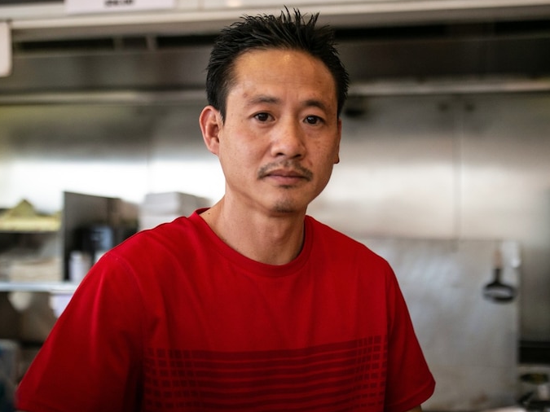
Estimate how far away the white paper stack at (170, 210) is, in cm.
228.7
